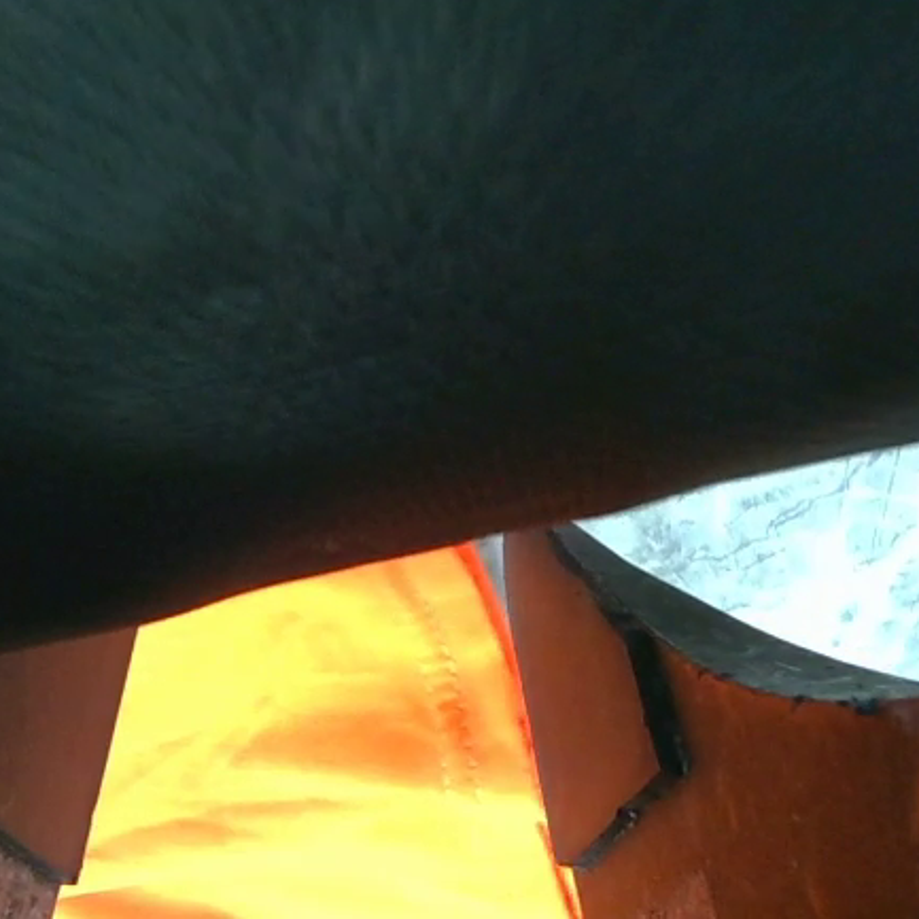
How far to the left or right of where the gripper is pointing is the orange cloth located at (319, 760)?

0.002 metres to the left

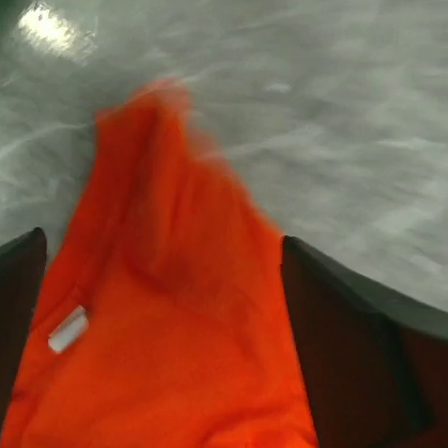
How far to the left or right of where the gripper is pointing is the orange cloth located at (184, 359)?

0.009 metres to the right

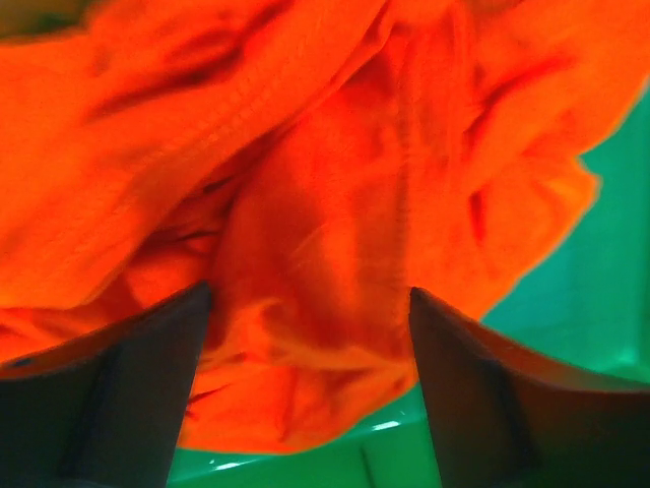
How far to the left or right of where the gripper is pointing is the orange cloth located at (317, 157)?

0.003 metres to the right

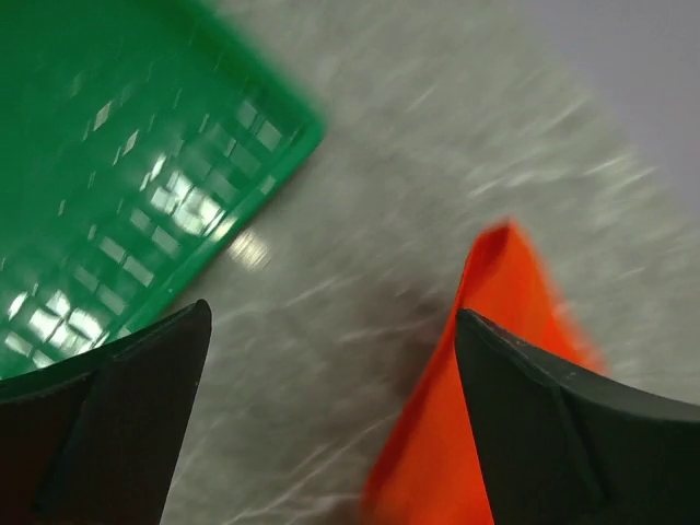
How far to the left or right of where the gripper is pointing is the orange cloth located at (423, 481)?

0.067 metres to the right

